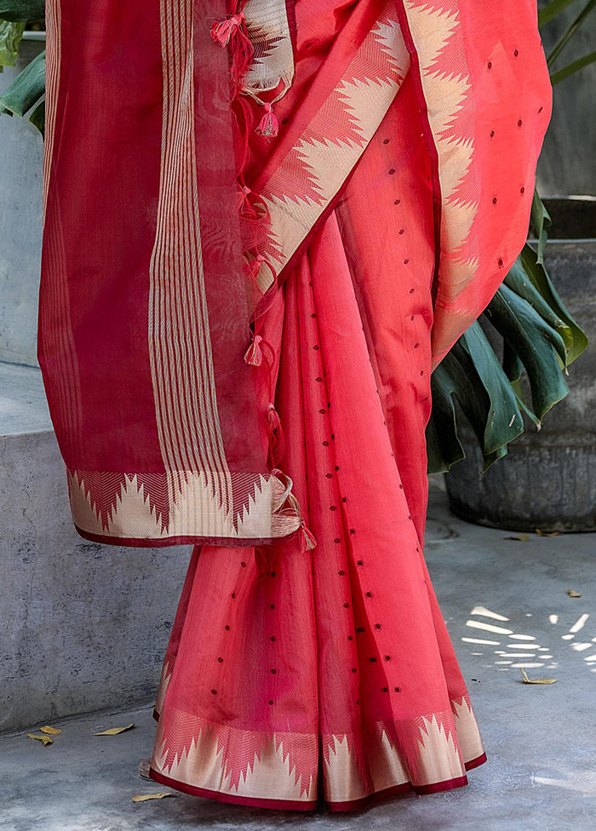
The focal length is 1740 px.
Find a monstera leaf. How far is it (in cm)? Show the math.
Pixel: (501, 379)
Edges: (444, 471), (547, 213)
Span in pixels = sqrt((547 - 444)^2 + (471 - 213)^2) = 278 px
Real span ≈ 38.0 cm
Depth = focal length * real span / span in pixels = 1740 * 38.0 / 278 = 237.8 cm
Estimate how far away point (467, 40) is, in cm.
174.1
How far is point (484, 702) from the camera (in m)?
2.093
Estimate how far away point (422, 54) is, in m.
1.723
